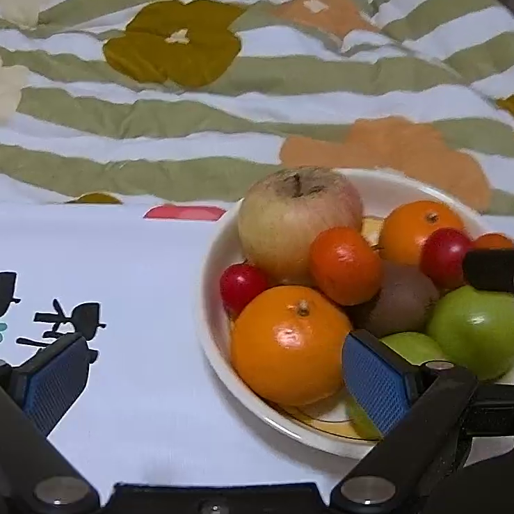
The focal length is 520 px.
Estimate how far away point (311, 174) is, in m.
0.30
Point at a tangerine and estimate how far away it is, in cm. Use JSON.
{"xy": [286, 338], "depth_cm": 23.3}
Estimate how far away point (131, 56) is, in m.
0.88
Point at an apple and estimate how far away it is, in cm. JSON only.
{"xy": [479, 329], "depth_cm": 23.3}
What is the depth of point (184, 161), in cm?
69.6
